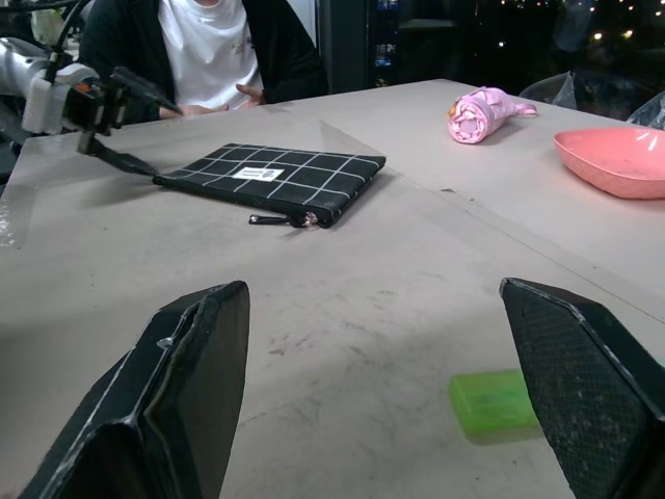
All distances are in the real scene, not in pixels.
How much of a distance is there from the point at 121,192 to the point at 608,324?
45.0cm

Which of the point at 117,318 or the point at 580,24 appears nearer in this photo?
the point at 117,318

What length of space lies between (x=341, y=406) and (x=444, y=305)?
0.098m

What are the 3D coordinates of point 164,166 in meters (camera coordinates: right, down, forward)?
(-0.195, -0.100, 0.485)

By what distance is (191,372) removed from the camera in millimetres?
64

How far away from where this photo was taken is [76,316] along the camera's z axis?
26.3 centimetres

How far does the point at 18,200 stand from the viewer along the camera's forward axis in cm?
42.8

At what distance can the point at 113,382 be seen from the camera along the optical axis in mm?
61

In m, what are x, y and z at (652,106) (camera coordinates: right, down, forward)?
(0.638, -0.284, 0.791)

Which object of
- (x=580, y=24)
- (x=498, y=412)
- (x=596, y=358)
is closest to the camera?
(x=596, y=358)

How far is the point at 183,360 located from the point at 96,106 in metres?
0.406

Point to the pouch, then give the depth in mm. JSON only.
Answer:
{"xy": [270, 176], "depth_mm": 404}

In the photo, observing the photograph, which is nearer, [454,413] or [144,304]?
[454,413]

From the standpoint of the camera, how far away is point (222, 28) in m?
0.927

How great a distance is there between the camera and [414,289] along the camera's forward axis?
0.271 meters

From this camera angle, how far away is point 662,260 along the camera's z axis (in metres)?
0.286

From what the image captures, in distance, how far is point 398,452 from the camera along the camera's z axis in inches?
6.98

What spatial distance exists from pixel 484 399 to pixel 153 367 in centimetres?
16.1

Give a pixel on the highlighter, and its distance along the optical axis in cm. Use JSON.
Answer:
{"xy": [499, 403], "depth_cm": 17.8}
